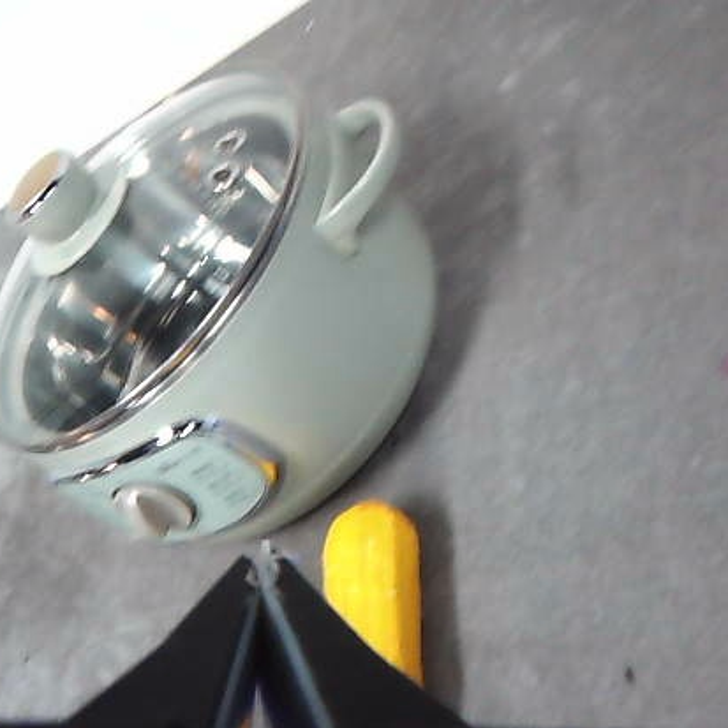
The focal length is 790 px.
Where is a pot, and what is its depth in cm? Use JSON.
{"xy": [274, 353], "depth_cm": 34.7}
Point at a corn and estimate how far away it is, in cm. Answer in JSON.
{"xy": [374, 589], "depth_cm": 33.9}
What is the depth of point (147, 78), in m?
0.866
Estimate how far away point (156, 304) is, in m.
0.459
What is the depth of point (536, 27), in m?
0.508
